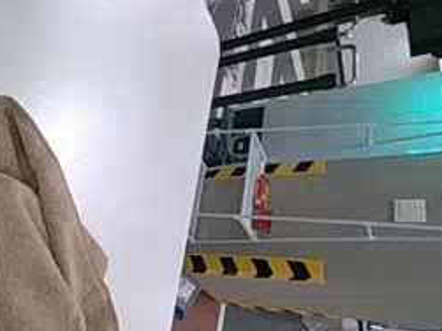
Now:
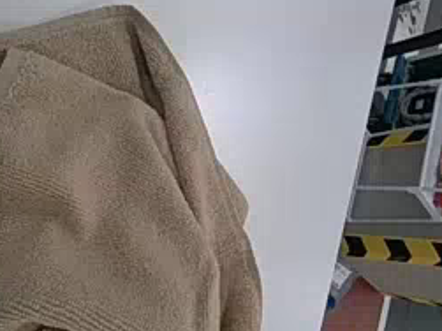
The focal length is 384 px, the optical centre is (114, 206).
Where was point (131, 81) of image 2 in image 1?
[9, 162]
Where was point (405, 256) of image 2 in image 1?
[233, 270]
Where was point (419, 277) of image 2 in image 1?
[243, 287]
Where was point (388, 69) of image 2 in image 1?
[218, 116]
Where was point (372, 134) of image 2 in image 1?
[208, 168]
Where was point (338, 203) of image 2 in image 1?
[178, 245]
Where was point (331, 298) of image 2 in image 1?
[180, 311]
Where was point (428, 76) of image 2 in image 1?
[245, 125]
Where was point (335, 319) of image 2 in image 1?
[184, 328]
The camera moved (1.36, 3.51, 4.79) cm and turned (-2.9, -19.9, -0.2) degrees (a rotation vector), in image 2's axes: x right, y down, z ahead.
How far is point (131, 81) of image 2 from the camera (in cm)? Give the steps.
Same point in image 1: (9, 162)
Lens distortion: small
With the camera's turn undone = (9, 162) rotated by (2.9, 19.9, 0.2) degrees = (145, 144)
Disparity in y = 144 - 81 = 63 px
Pixels from centre = 144 - 206 = -62 px
Depth = (focal length * move down - pixels from centre * move ahead) / disparity = (384 * 3.51 - (-62) * 4.79) / 63 = (1347.84 - (-296.98)) / 63 = 1644.82 / 63 = 26.1 cm
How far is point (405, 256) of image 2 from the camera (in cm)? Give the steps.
Same point in image 1: (233, 270)
Lens distortion: small
With the camera's turn undone = (233, 270) rotated by (2.9, 19.9, 0.2) degrees = (403, 261)
Disparity in y = 261 - 256 = 5 px, too small to triangulate
Depth ≈ 181.4 cm
